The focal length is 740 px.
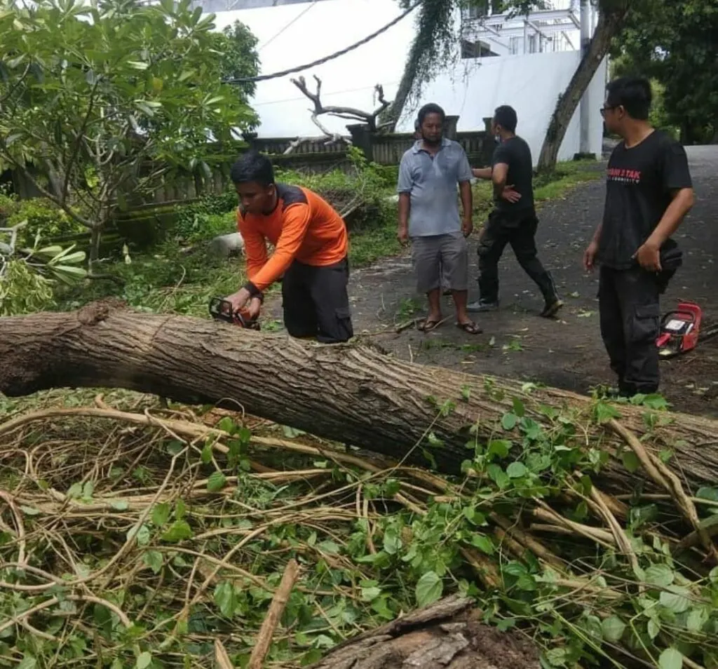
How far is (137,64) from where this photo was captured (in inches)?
236

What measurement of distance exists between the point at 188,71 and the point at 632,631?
6.15 metres

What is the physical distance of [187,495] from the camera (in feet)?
9.62

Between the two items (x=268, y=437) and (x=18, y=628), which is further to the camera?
(x=268, y=437)

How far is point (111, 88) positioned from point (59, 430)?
3.61 metres

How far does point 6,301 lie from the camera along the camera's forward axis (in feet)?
18.0

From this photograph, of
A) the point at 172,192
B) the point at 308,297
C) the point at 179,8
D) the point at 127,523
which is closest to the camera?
the point at 127,523

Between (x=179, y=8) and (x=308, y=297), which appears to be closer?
(x=308, y=297)

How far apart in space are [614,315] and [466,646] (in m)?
2.61

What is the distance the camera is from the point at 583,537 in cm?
251

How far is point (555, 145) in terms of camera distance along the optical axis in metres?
17.1

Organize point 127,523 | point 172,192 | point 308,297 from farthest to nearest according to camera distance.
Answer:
point 172,192 → point 308,297 → point 127,523

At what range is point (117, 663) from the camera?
2.14m

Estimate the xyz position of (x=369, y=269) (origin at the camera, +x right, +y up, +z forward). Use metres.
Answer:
(0.14, 0.82, 9.37)

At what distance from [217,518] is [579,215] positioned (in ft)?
35.7

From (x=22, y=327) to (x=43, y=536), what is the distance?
4.07 ft

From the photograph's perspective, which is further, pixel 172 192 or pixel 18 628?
pixel 172 192

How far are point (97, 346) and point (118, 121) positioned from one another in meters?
4.72

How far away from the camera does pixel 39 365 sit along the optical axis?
352 centimetres

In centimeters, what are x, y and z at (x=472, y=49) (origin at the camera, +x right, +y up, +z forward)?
(337, 848, 2206)

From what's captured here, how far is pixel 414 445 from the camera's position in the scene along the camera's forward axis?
2896 millimetres

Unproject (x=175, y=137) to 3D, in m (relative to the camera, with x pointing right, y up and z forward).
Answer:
(-1.82, 1.96, 7.37)

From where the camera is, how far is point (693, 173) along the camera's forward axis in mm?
17859
